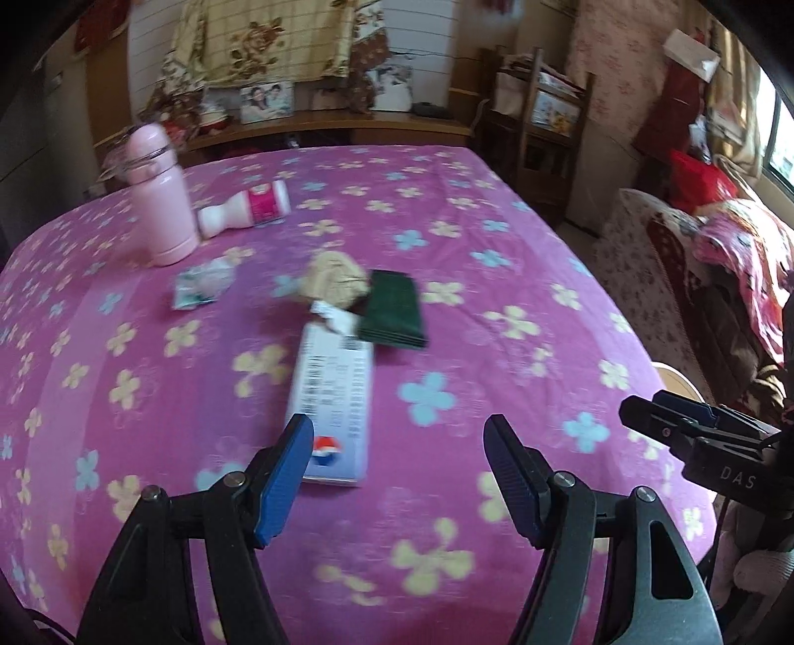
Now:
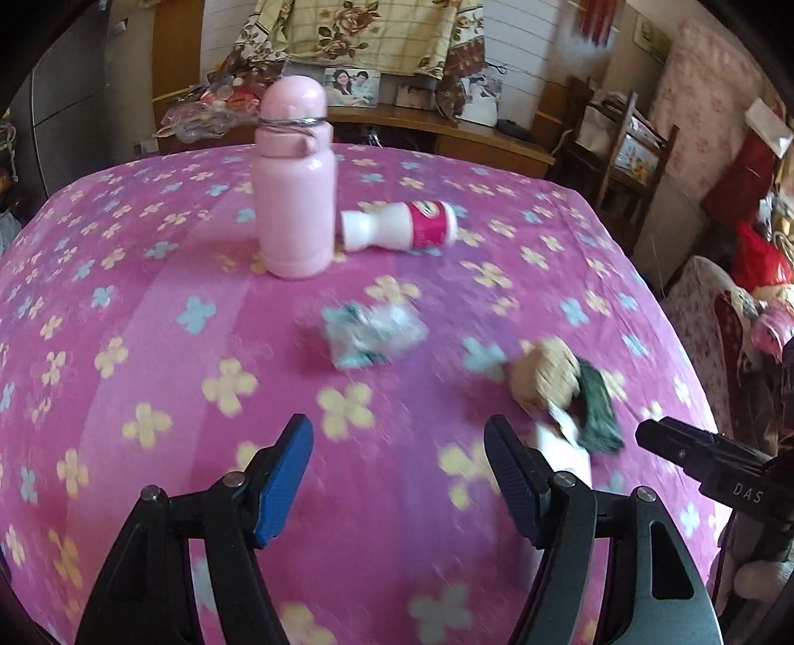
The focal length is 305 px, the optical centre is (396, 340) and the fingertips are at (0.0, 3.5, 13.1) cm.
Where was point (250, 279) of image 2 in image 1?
[144, 272]
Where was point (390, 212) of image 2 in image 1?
[232, 199]
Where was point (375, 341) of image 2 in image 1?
[195, 285]
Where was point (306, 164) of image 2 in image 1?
[158, 182]
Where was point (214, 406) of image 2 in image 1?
[111, 353]
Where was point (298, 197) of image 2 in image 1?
[158, 206]
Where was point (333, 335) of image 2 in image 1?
[175, 289]
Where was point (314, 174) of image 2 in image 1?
[164, 187]
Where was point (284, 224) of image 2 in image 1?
[153, 227]
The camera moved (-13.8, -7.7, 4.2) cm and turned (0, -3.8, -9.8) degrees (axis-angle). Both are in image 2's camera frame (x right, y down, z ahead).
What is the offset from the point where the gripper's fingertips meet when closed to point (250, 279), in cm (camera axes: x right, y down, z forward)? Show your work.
Match in image 1: (144, 272)
Lens distortion: too large to triangulate
Estimated depth ≈ 24.8 cm
Right of the camera ≈ -13.1 cm
Down from the camera ≈ -5.5 cm
From the fingertips = (right, down, depth) − fingertips = (-13.1, -5.5, 24.8) − (0.0, 3.5, 13.1) = (-13.1, -9.0, 11.7) cm
Would the fingertips close on that exact spot? no
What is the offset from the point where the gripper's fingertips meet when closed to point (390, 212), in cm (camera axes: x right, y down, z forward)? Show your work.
Match in image 1: (232, 199)
Lens distortion: too large to triangulate
Estimated depth ≈ 26.8 cm
Right of the camera ≈ -0.5 cm
Down from the camera ≈ -12.0 cm
From the fingertips = (right, down, depth) − fingertips = (-0.5, -12.0, 26.8) − (0.0, 3.5, 13.1) = (-0.5, -15.5, 13.7) cm
Would the fingertips close on that exact spot? no
